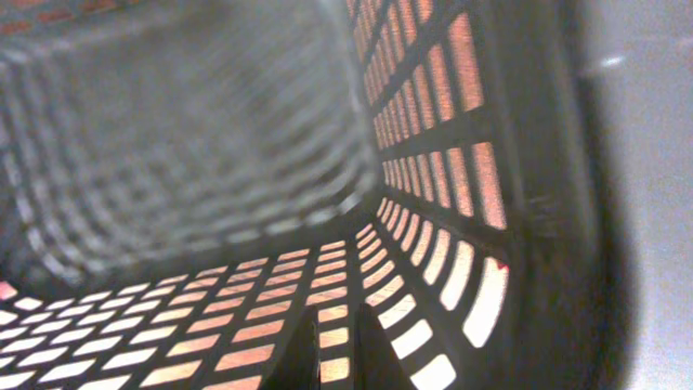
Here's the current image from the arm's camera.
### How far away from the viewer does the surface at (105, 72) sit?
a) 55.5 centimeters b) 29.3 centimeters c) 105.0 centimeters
b

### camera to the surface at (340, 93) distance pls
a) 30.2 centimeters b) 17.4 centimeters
a

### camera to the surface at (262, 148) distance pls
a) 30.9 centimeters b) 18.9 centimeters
a

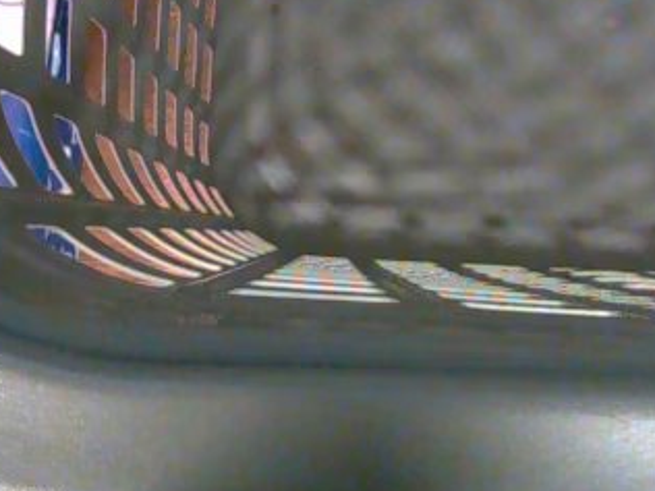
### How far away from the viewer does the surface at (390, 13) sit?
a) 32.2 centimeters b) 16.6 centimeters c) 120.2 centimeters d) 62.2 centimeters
a

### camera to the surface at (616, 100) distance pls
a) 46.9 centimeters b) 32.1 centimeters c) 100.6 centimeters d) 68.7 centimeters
b

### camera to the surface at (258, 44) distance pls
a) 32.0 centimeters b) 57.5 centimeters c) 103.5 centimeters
a

